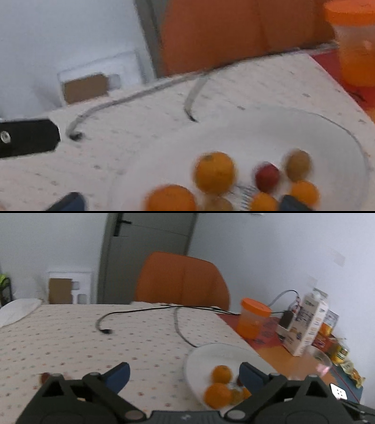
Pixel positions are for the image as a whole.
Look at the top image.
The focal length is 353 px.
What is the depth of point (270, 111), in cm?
34.2
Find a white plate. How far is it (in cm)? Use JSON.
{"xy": [335, 133], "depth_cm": 28.1}
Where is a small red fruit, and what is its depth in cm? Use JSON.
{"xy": [267, 176], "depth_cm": 27.4}
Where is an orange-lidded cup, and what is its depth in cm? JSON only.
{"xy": [363, 41], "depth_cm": 38.8}
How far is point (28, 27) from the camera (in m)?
1.719
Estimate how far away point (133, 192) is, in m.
0.289
